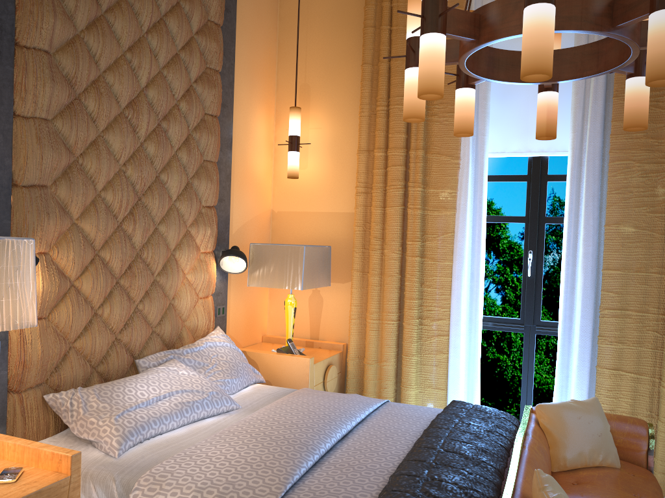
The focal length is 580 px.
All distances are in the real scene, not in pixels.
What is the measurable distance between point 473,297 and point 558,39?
1.92 m

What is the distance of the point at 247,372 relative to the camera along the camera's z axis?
3527mm

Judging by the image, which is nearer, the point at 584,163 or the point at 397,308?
the point at 584,163

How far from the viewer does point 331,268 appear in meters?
4.47

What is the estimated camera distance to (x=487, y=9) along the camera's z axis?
1.93m

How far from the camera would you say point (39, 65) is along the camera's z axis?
96.8 inches

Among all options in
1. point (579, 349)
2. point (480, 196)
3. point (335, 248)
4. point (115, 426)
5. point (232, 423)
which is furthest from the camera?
point (335, 248)

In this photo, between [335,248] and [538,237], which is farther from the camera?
[335,248]

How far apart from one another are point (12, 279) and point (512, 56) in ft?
6.73

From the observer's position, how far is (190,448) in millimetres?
2412

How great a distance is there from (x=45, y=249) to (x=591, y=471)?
2714 mm

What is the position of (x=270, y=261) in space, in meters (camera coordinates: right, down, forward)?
(-0.42, 0.00, 3.89)

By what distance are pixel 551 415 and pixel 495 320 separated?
1.44 meters

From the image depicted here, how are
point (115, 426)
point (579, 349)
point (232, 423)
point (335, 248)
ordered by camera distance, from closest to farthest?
point (115, 426), point (232, 423), point (579, 349), point (335, 248)

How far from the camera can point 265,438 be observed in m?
2.46

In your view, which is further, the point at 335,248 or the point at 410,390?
the point at 335,248

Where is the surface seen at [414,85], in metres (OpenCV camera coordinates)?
(0.32, -0.68, 2.24)

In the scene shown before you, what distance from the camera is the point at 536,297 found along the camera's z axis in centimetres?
415

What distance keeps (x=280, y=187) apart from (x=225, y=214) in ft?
2.68

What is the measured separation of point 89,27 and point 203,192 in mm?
1172

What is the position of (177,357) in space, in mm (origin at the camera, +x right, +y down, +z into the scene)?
(-883, 551, 3282)

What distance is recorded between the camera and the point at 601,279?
12.2 feet

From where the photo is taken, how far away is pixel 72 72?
2634 millimetres
